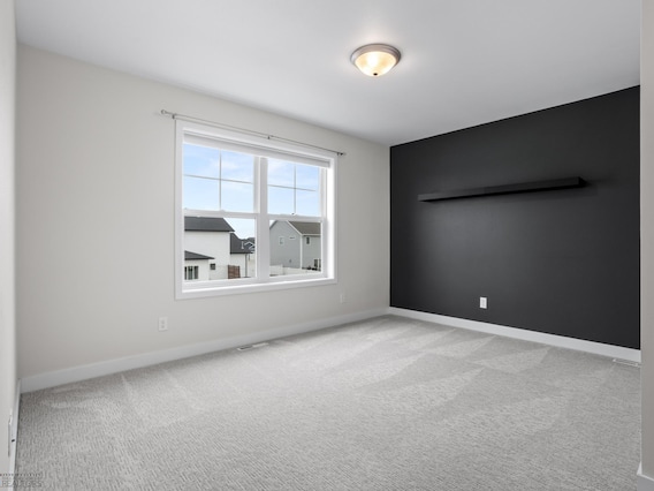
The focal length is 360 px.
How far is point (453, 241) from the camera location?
470 cm

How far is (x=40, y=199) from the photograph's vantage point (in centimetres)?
278

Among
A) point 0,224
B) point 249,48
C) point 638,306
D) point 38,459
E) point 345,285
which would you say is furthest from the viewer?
point 345,285

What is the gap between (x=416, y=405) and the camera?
8.03 feet

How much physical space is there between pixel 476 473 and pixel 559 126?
11.9ft

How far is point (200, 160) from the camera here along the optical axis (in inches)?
149

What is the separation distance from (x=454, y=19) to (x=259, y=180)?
2.56m

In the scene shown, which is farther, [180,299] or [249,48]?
[180,299]

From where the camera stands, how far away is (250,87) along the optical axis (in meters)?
3.43

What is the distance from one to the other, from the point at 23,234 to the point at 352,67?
2.80 metres

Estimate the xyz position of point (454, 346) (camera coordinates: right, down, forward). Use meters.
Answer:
(1.35, 1.07, 3.77)

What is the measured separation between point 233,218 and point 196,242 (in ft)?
1.53

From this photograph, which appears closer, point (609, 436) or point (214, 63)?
point (609, 436)

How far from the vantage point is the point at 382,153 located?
542 centimetres

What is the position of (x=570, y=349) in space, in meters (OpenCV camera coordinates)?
(2.53, 1.08, 3.64)

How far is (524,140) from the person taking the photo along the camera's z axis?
4048 millimetres

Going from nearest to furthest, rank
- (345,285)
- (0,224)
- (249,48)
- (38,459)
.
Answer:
(0,224) < (38,459) < (249,48) < (345,285)

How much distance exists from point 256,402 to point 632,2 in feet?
11.5

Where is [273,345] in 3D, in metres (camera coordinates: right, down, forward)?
(-0.56, 1.06, 3.87)

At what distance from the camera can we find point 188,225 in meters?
3.74

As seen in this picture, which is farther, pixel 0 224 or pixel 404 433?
pixel 404 433

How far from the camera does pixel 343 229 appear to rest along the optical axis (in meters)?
4.89

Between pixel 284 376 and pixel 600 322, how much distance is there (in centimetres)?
316
